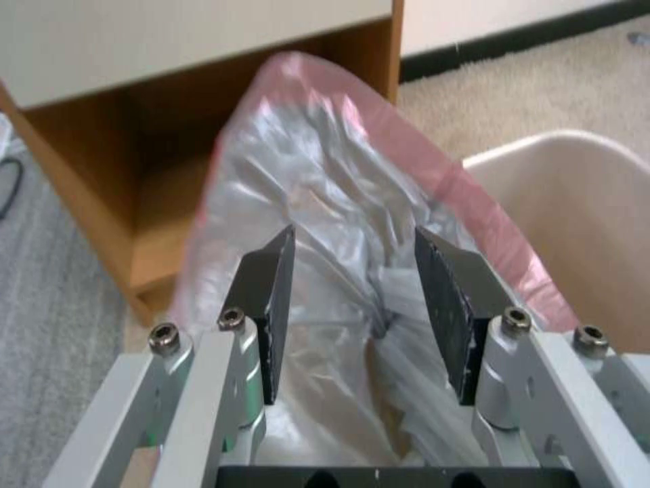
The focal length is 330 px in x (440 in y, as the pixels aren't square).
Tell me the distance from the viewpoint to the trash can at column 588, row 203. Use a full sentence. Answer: The photo places the trash can at column 588, row 203 at a depth of 24.7cm.
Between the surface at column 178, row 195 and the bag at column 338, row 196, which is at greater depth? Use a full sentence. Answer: Out of the surface at column 178, row 195 and the bag at column 338, row 196, the one further from the camera is the surface at column 178, row 195.
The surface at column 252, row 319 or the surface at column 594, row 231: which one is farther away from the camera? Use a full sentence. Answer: Between the surface at column 594, row 231 and the surface at column 252, row 319, the one that lies farther from the camera is the surface at column 594, row 231.
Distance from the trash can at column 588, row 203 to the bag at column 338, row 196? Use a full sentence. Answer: The trash can at column 588, row 203 lies at a distance from the bag at column 338, row 196 of about 19.8cm.
